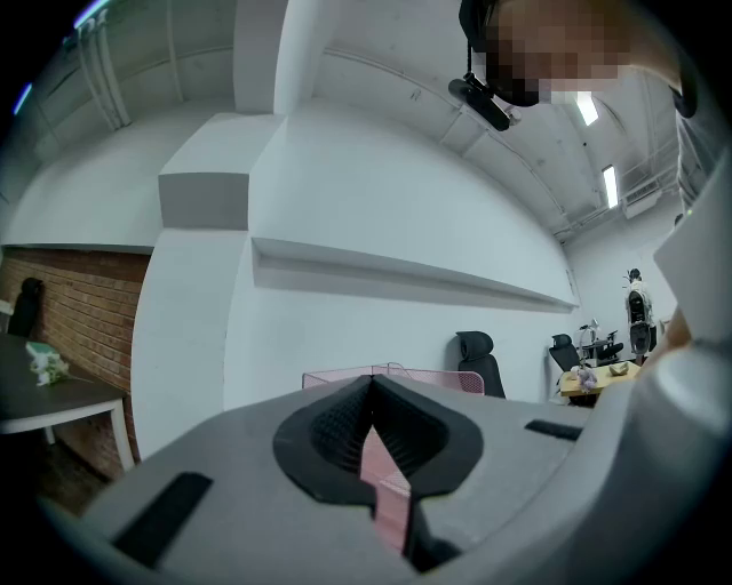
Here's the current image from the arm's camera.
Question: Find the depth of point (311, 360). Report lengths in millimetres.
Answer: roughly 679mm

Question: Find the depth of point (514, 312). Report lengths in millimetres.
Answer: roughly 1334mm

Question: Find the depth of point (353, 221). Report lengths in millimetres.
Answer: roughly 770mm

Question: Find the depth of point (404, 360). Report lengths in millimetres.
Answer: roughly 825mm

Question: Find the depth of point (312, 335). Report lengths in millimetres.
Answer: roughly 711mm

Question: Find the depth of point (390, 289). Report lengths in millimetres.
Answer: roughly 911mm

